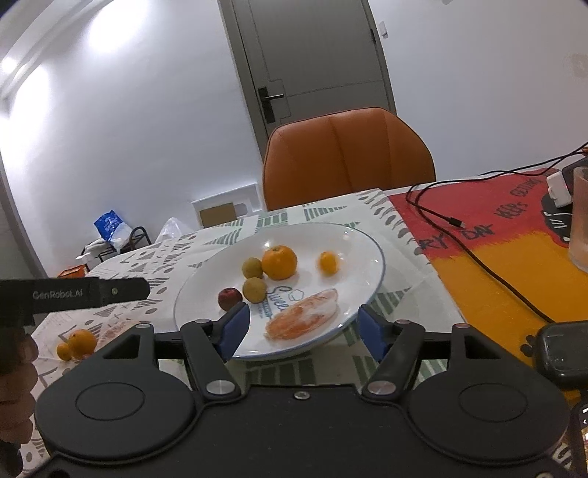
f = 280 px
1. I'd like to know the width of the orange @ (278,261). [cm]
approximately 3.9 cm
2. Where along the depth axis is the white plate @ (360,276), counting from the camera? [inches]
approximately 9.7 in
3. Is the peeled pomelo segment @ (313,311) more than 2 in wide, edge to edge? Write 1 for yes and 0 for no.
0
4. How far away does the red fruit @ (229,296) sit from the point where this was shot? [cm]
approximately 26.7 cm
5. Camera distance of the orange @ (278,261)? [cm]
approximately 29.0 cm
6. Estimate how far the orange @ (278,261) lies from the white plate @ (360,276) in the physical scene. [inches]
approximately 3.6 in
